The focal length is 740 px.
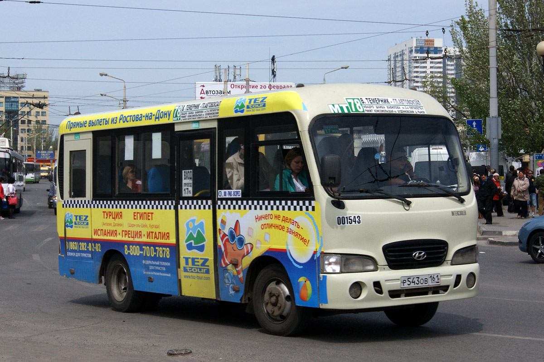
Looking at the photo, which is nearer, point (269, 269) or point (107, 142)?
point (269, 269)

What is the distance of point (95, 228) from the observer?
11031 millimetres

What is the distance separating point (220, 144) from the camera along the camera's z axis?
29.2 feet

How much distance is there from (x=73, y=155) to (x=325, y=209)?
5.72m

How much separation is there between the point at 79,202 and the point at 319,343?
5.28 m

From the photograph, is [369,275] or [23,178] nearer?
[369,275]

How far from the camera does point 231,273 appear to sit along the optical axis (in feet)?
28.3

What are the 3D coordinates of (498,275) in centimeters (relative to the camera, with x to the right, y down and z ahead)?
(424, 176, 1382)

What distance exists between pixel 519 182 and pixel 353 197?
66.8ft

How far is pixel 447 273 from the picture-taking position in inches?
307

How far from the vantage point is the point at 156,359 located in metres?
7.07

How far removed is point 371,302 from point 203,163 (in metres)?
2.94

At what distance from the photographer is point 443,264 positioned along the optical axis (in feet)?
25.7

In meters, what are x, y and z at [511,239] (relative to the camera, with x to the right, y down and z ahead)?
(6.60, 1.62, 20.36)

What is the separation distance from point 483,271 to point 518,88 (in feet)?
88.7

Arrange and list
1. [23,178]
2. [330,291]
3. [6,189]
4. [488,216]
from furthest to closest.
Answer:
1. [23,178]
2. [6,189]
3. [488,216]
4. [330,291]

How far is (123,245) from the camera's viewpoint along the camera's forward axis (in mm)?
10492

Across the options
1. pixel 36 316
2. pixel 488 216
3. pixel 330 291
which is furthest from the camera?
pixel 488 216

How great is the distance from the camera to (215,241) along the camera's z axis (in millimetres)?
8867

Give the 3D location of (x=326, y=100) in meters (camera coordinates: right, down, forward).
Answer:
(0.58, -0.85, 7.86)

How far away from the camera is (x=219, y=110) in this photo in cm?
894

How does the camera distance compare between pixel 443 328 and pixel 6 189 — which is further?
pixel 6 189

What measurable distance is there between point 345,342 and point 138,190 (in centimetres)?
393
